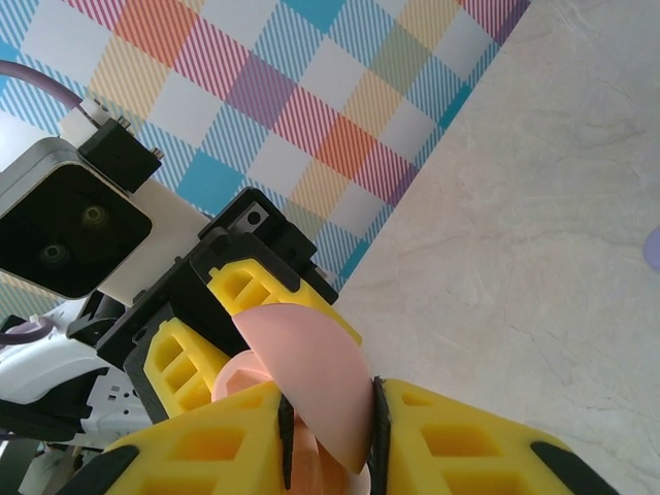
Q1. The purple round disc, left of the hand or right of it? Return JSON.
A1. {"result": "right"}

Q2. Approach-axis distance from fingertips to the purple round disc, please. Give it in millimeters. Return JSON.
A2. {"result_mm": 236}

